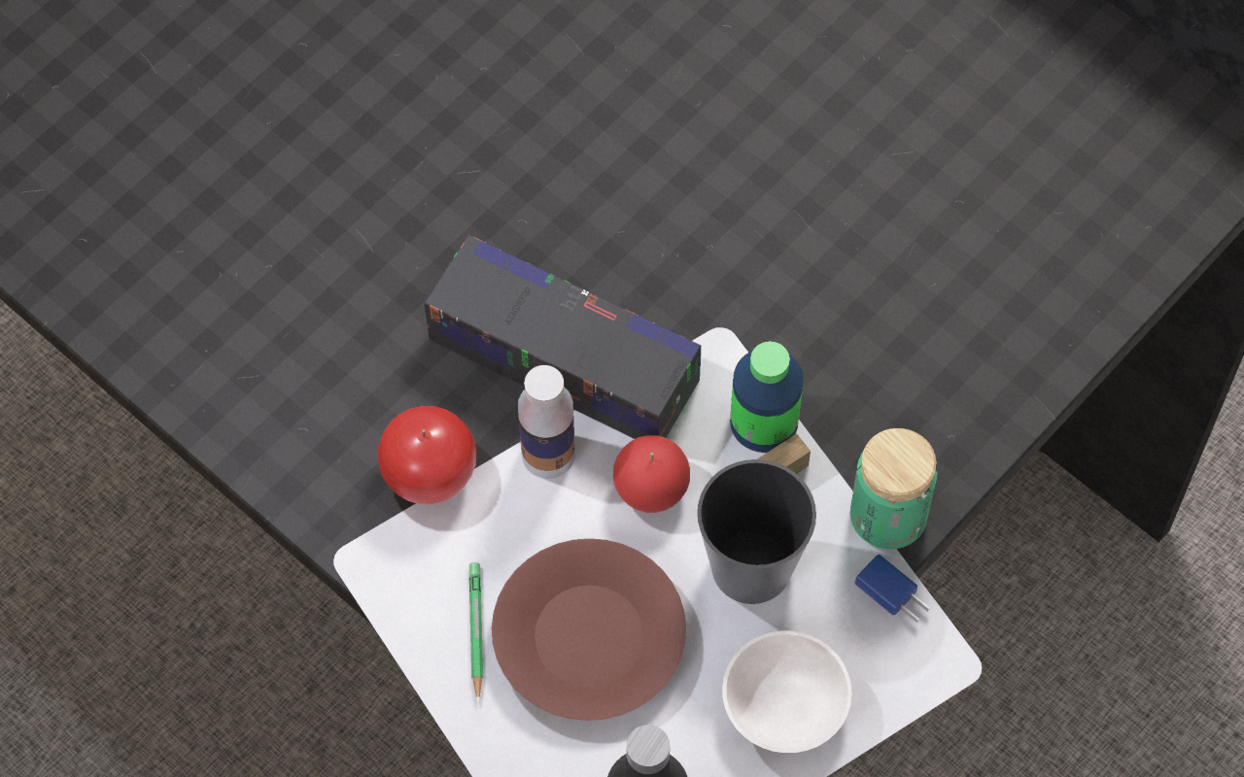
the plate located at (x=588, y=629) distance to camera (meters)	2.29
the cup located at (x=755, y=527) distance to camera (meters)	2.32
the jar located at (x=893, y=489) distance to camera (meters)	2.23
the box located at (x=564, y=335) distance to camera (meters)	2.34
